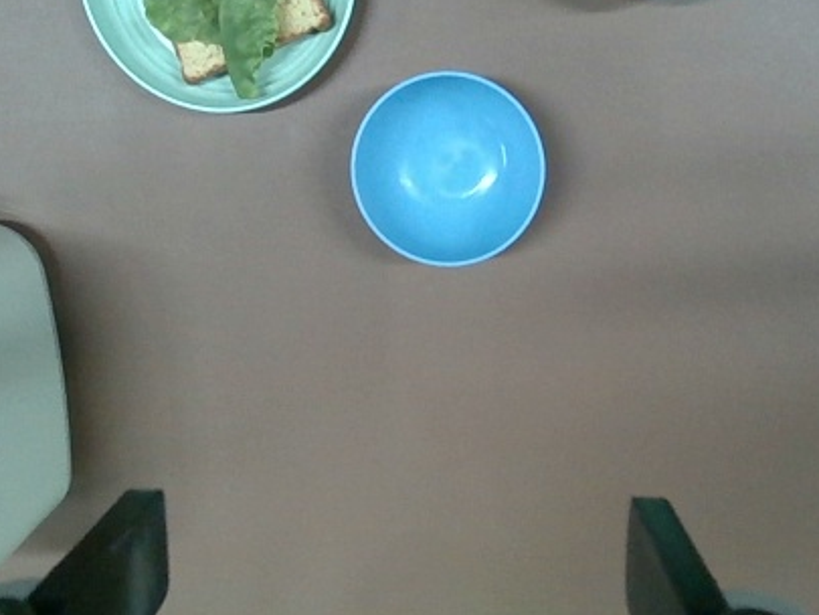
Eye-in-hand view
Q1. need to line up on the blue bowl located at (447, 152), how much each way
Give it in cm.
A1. 1 right, 9 up

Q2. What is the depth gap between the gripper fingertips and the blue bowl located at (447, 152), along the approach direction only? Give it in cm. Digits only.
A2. 43

